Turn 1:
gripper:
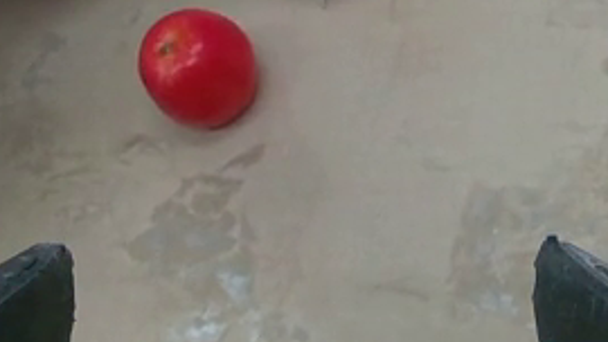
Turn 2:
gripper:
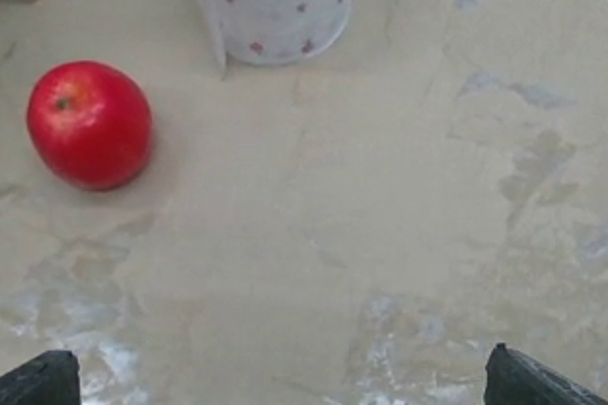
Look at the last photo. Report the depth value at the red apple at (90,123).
45.5 centimeters
